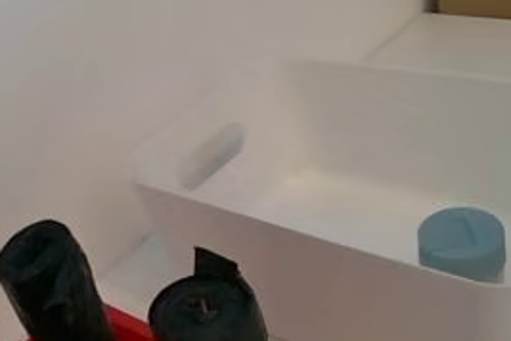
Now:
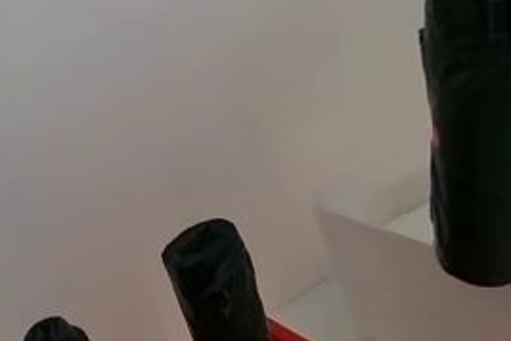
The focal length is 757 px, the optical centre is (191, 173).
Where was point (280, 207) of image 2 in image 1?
[92, 177]
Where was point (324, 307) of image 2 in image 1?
[145, 270]
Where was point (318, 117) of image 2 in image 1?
[123, 81]
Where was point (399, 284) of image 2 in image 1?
[225, 253]
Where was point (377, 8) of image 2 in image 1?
out of view
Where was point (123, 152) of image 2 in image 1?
out of view
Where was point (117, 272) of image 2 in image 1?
out of view
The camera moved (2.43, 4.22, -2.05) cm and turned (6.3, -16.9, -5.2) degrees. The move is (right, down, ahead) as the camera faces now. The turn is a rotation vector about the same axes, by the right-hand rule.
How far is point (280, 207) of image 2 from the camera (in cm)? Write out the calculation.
In image 1: (92, 177)
Lens distortion: small
Without the rotation = (92, 177) rotated by (-6.3, 16.9, 5.2) degrees = (313, 263)
Parallax in y = 263 - 207 = 56 px
Pixels from centre = 263 - 173 = 90 px
Depth = (focal length × move down - pixels from centre × move ahead) / parallax = (757 × 4.22 - 90 × (-2.05)) / 56 = (3194.54 - (-184.5)) / 56 = 3379.04 / 56 = 60.3 cm
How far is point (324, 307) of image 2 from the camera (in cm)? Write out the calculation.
In image 1: (145, 270)
Lens distortion: small
Without the rotation = (145, 270) rotated by (-6.3, 16.9, 5.2) degrees = (360, 366)
Parallax in y = 366 - 307 = 59 px
Pixels from centre = 366 - 173 = 193 px
Depth = (focal length × move down - pixels from centre × move ahead) / parallax = (757 × 4.22 - 193 × (-2.05)) / 59 = (3194.54 - (-395.65)) / 59 = 3590.19 / 59 = 60.9 cm
